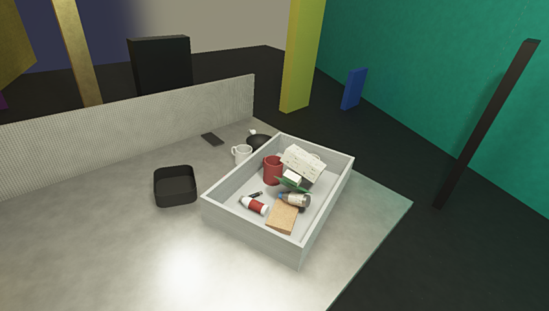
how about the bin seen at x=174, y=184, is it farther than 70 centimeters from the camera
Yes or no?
yes
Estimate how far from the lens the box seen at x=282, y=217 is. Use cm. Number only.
103.2
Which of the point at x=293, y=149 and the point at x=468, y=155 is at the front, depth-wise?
point at x=293, y=149
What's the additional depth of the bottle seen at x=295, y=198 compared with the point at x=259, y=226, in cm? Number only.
18.5
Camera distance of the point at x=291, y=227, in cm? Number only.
99.3
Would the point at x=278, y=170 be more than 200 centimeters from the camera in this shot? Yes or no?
no
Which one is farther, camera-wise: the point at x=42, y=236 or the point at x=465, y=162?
point at x=465, y=162
